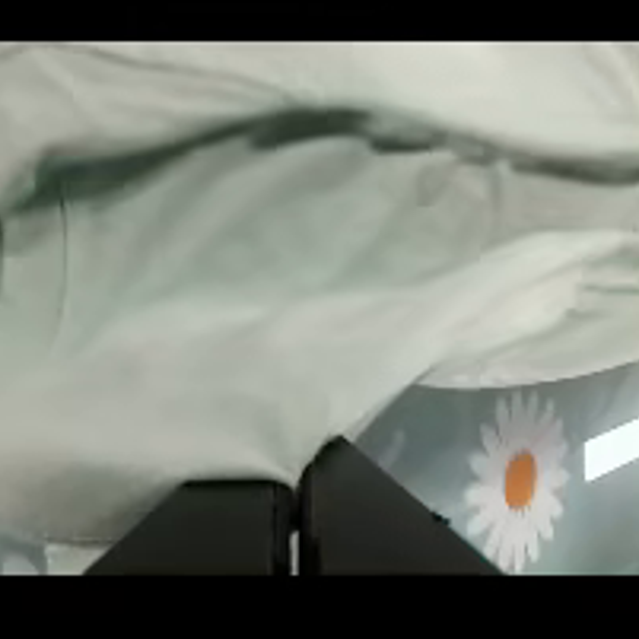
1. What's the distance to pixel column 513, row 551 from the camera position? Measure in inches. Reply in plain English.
Pixel column 513, row 551 sits 19.8 in from the camera.
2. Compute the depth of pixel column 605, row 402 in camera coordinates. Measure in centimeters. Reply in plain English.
Measured from the camera, pixel column 605, row 402 is 57.3 cm away.
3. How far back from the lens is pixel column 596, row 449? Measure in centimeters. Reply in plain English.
In this image, the depth of pixel column 596, row 449 is roughly 56.7 cm.
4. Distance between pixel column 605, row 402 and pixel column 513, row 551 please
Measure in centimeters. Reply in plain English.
Taking depth into account, pixel column 605, row 402 and pixel column 513, row 551 are 14.3 cm apart.
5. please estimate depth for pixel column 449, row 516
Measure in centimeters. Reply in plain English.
In camera coordinates, pixel column 449, row 516 has a depth of 45.9 cm.
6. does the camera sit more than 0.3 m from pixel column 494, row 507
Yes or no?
yes
